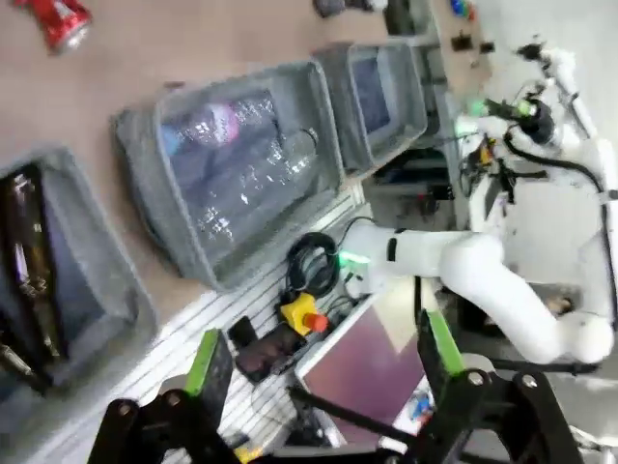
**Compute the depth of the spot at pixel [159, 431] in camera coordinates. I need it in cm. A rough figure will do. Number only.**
9

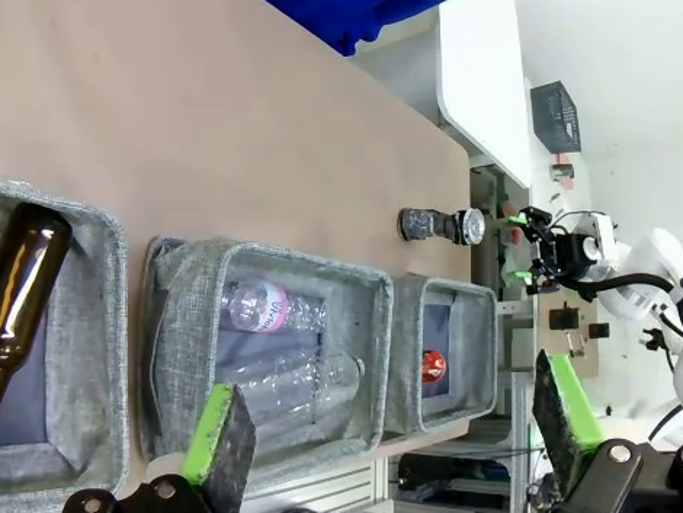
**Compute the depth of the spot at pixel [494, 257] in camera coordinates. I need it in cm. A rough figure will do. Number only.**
312

